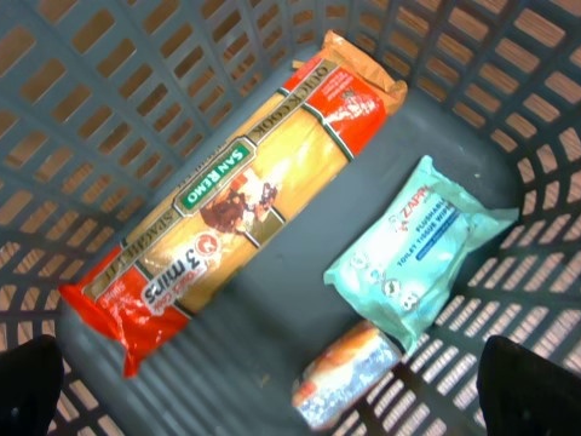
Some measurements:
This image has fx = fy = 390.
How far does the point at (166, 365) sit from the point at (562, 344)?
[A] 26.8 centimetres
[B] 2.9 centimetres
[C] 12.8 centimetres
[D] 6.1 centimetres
A
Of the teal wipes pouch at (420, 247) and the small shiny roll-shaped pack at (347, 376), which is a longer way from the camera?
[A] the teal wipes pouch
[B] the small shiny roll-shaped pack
A
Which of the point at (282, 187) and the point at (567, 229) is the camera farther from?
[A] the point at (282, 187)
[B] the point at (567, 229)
A
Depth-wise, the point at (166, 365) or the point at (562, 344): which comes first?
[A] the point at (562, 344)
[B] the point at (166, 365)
A
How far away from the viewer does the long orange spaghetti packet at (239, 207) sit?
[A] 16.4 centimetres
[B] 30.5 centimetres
B
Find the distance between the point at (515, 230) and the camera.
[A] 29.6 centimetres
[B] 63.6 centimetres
A
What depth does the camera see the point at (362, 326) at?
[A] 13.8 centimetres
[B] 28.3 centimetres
B
